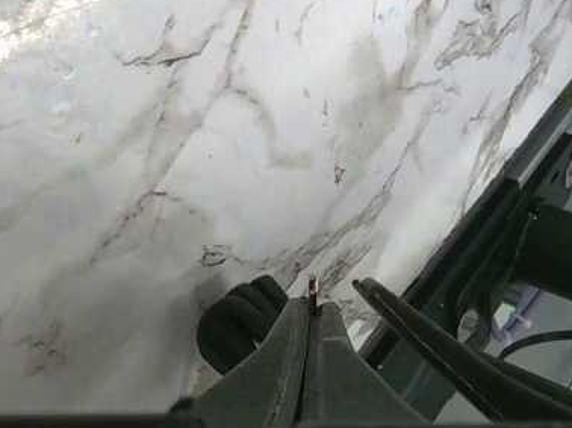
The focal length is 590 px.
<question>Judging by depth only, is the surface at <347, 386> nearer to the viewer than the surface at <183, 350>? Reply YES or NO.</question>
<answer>YES</answer>
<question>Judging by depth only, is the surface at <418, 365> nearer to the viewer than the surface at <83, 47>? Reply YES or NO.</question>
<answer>NO</answer>
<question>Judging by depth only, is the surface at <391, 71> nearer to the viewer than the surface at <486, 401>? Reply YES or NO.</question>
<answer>NO</answer>
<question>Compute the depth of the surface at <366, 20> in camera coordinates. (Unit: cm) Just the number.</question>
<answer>23.0</answer>
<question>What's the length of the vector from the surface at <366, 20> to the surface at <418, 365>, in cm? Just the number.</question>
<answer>23.4</answer>
